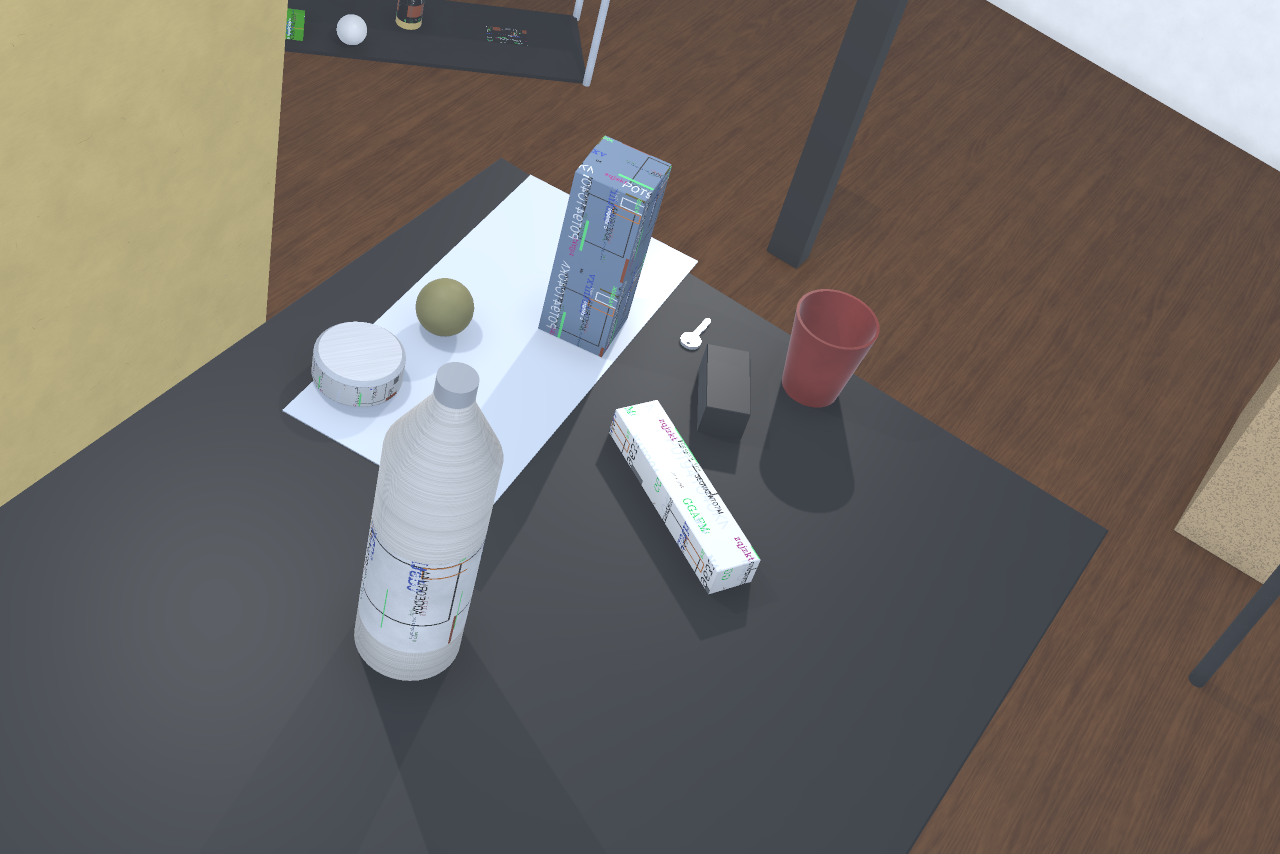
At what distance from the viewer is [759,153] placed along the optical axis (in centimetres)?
331.4

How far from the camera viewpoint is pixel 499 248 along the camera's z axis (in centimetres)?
169.1

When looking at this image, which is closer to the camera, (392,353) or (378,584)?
(378,584)

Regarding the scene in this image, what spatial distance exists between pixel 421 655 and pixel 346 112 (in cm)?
202.4

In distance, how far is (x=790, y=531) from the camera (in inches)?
59.58

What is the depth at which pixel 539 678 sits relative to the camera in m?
1.342

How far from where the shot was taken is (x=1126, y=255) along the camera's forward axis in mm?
3352

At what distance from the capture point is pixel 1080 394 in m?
3.020

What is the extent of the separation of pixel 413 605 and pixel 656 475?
32.0cm

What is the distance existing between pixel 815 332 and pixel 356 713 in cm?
62.9

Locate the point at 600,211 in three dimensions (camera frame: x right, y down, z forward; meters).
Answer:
(-0.037, -0.199, 1.496)

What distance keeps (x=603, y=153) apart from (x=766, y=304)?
151.9 centimetres

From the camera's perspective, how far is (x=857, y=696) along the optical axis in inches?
55.14

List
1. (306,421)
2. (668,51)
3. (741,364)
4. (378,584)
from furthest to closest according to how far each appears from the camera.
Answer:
(668,51) → (741,364) → (306,421) → (378,584)

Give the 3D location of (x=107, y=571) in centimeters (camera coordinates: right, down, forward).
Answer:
(-43.5, 11.8, 132.1)

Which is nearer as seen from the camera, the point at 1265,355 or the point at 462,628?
the point at 462,628

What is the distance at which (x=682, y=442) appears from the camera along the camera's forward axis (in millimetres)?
1513
